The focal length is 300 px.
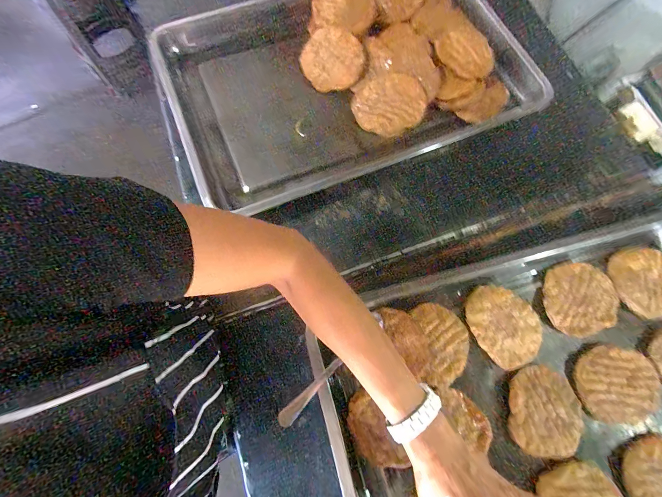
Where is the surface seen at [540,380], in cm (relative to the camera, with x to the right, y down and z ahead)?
(28.5, 17.9, 41.3)

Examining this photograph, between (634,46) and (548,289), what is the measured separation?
1782mm

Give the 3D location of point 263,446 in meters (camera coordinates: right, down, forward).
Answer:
(-0.090, 0.263, 0.404)

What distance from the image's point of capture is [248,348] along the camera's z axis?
0.439m

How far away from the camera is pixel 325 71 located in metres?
0.534

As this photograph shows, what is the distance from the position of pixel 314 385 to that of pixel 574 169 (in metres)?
0.554

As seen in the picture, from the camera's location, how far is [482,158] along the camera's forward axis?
486mm

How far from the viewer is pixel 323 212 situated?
0.485m

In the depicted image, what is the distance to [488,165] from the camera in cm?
48.7

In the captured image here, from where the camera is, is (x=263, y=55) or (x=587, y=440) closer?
(x=587, y=440)

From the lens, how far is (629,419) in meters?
0.398

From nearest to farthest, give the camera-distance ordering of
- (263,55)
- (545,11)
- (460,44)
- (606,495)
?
(606,495)
(460,44)
(263,55)
(545,11)

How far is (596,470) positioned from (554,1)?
215.4 centimetres

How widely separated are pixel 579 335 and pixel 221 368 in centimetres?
50.6

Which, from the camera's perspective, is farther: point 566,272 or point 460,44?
point 460,44

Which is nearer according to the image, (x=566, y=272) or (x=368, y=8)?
(x=566, y=272)

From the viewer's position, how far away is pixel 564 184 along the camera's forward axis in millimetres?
511

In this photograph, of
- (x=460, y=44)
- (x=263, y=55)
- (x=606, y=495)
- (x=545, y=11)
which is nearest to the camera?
(x=606, y=495)

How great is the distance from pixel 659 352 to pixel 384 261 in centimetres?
39.5

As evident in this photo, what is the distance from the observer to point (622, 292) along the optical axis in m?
0.439

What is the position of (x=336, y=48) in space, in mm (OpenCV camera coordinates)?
(10, -343, 520)

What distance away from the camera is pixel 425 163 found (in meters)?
0.476

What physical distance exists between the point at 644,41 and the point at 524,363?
188.8cm
